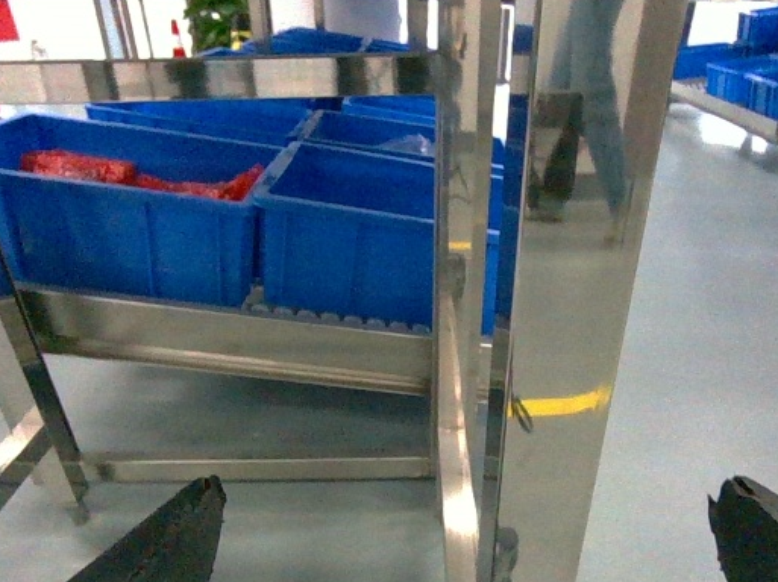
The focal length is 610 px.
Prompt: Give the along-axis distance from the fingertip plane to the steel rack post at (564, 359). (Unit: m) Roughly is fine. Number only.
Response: 0.11

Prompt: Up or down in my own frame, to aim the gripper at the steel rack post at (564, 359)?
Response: down

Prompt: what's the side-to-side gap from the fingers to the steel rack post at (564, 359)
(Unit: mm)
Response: 44 to the right

